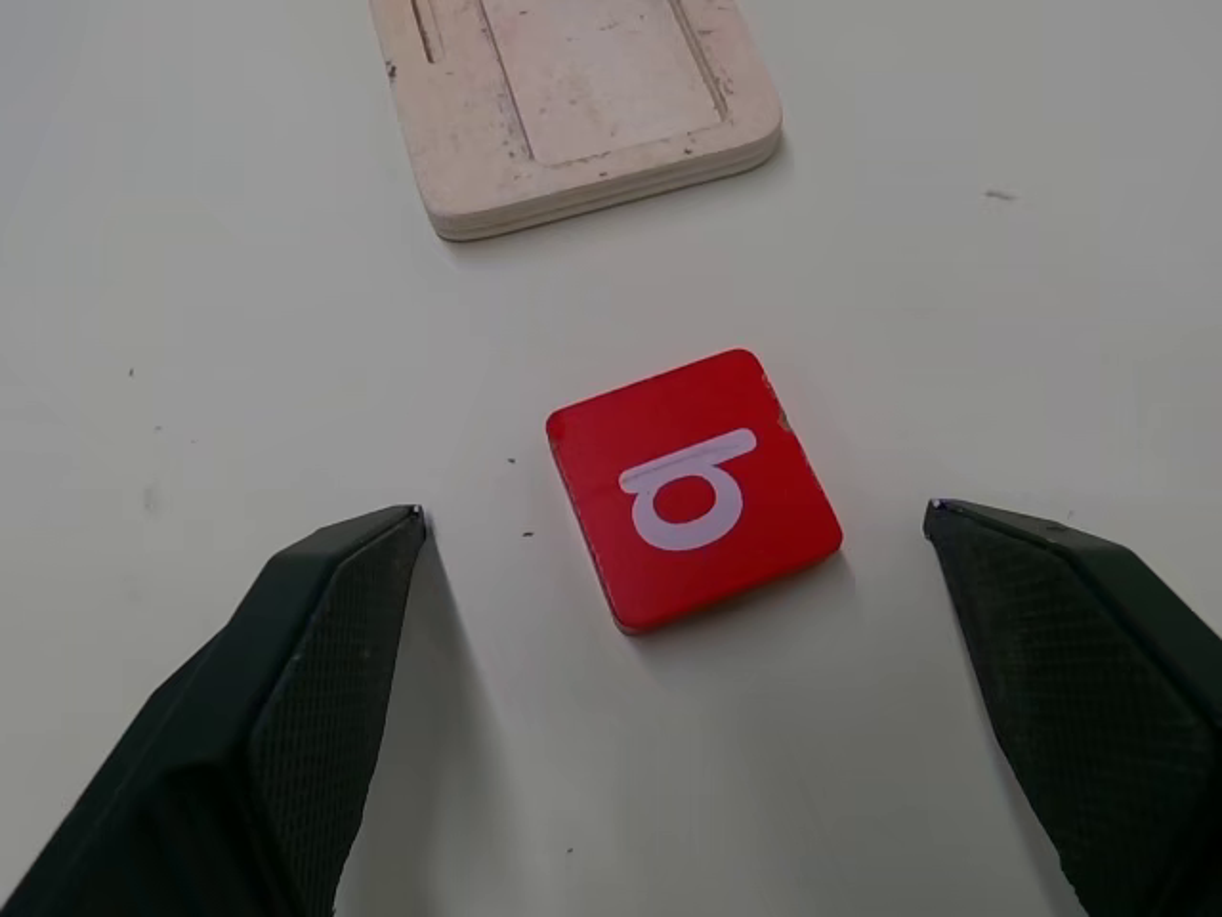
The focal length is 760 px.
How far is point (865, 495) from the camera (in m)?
0.10
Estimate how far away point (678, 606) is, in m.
0.09
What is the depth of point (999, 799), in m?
0.09
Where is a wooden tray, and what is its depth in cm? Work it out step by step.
Pixel: (548, 109)
Edges: (403, 125), (749, 36)
Apparent size = sqrt((749 - 403)^2 + (125 - 36)^2) = 357 px
Physical size ≈ 6.0 cm
Depth = focal length * physical size / apparent size = 760 * 6.0 / 357 = 12.8 cm
